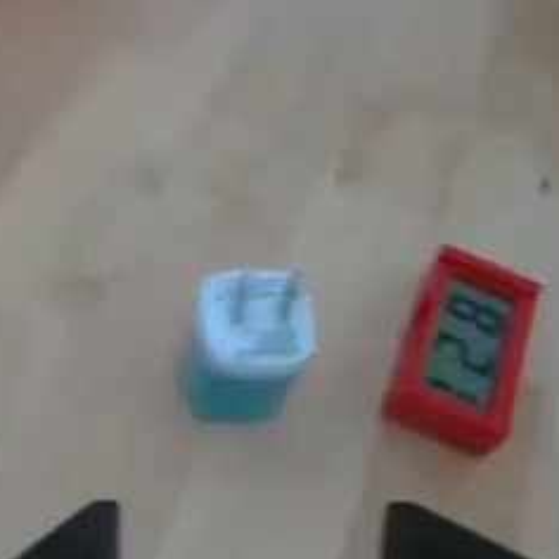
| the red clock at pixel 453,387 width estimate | 0.036 metres |
